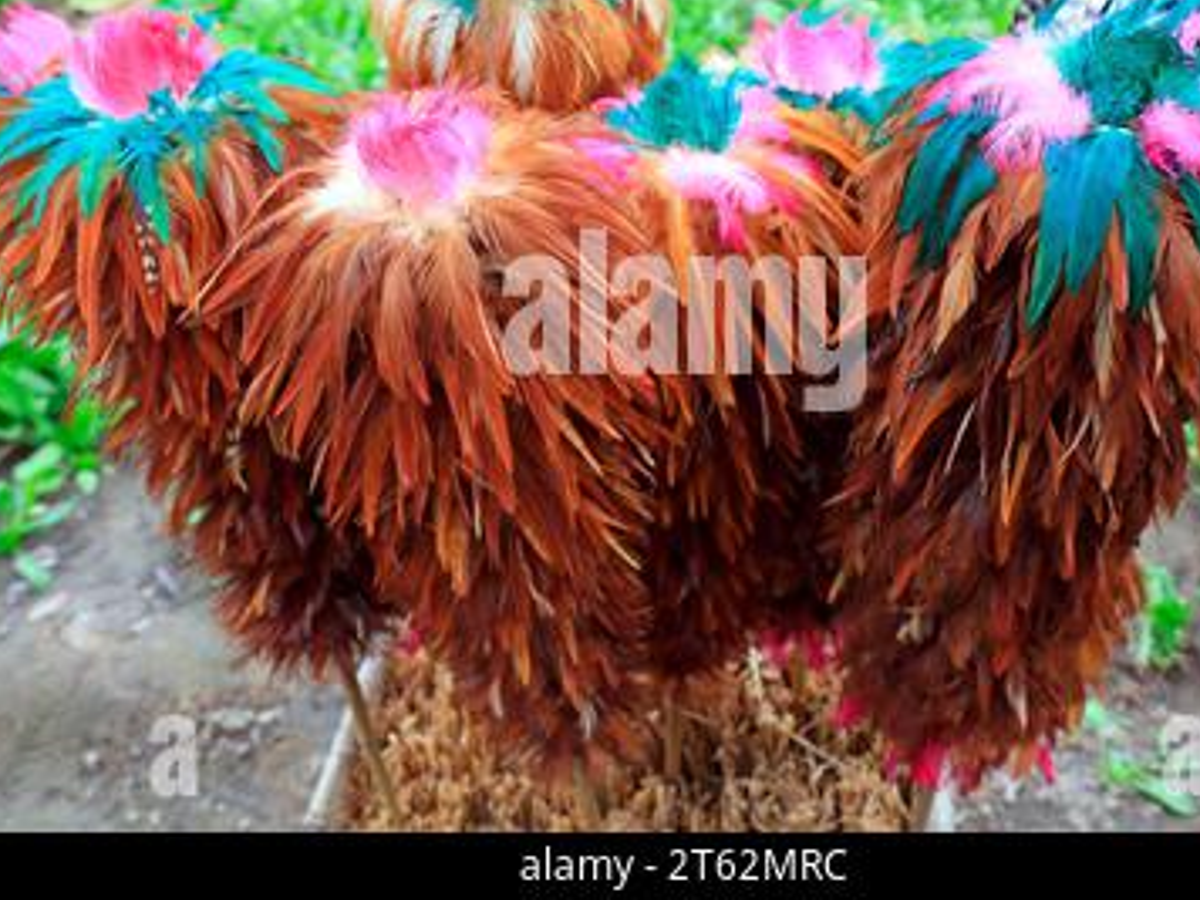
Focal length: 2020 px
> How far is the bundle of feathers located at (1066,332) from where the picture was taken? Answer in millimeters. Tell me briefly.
1006mm from the camera.
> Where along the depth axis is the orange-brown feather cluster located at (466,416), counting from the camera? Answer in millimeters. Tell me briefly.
About 1031mm.
